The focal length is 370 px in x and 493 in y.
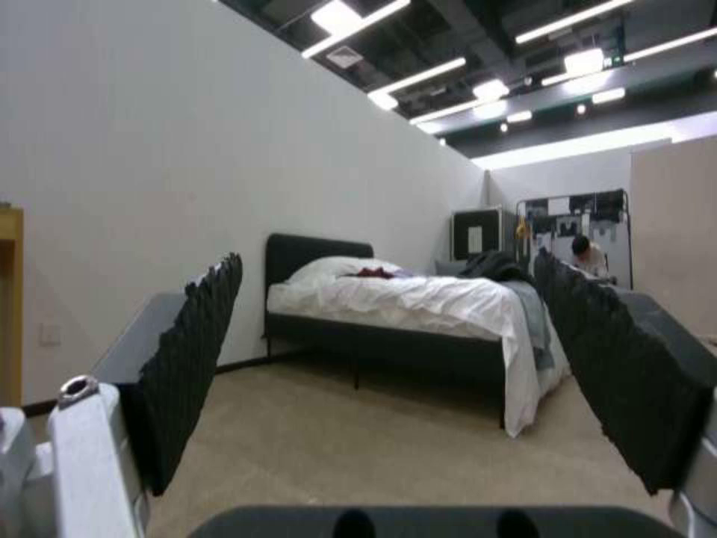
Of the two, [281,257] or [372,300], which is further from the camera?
[281,257]

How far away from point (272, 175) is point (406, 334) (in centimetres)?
157.3

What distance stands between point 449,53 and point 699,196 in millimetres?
4042

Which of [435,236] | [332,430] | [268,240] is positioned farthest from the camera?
[435,236]

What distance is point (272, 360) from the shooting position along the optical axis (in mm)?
2932

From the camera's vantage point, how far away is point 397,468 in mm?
1396

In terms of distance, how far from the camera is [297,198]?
124.52 inches

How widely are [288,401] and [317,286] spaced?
2.311 feet

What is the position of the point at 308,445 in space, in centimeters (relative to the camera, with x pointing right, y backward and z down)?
(-22.1, -157.9, 57.7)

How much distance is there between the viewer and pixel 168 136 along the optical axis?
2.362 metres

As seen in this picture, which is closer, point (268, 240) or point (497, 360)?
point (497, 360)

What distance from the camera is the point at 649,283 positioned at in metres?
4.414

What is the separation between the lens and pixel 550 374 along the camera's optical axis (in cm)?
200.3

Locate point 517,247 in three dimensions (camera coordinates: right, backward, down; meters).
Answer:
(2.235, -5.094, -0.231)

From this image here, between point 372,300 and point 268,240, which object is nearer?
point 372,300

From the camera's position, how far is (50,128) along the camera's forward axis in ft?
6.270

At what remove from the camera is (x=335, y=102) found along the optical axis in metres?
3.574

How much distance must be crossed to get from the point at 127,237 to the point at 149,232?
0.130 m

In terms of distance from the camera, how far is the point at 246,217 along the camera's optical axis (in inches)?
109.56

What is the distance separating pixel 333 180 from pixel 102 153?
6.197 ft

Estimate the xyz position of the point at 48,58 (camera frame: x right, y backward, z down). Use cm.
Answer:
(-164.9, -190.9, -83.8)

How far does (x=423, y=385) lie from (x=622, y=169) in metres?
4.589

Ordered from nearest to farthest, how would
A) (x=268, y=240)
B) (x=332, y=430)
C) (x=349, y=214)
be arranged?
(x=332, y=430), (x=268, y=240), (x=349, y=214)
